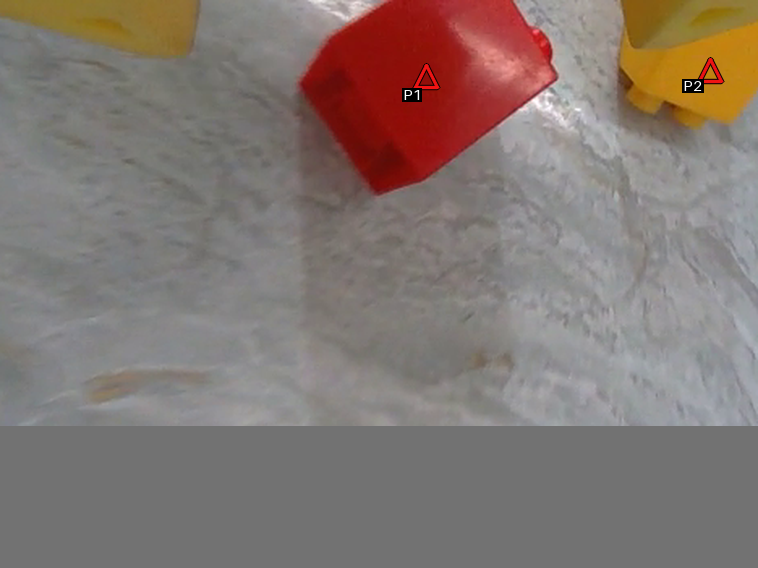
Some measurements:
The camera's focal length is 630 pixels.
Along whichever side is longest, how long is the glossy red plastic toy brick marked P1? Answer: about 0.048 meters
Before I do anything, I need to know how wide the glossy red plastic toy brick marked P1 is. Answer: about 0.031 meters
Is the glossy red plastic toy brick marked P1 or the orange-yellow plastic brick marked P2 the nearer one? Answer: the glossy red plastic toy brick
